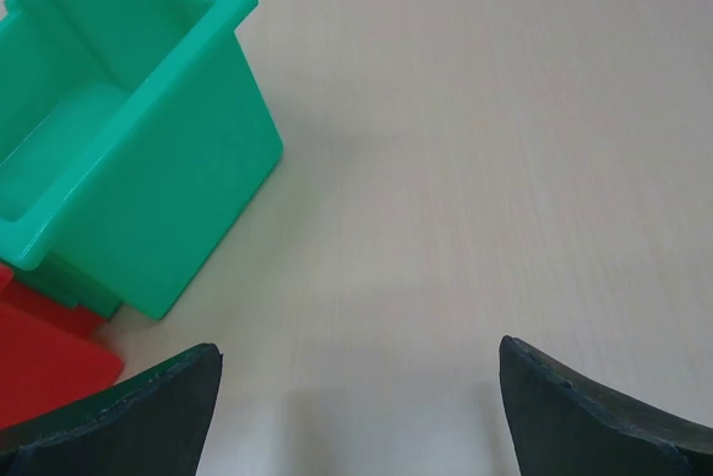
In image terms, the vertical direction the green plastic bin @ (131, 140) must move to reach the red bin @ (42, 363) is down.
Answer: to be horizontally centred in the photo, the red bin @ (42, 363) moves right.
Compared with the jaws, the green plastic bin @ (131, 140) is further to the left in the image.
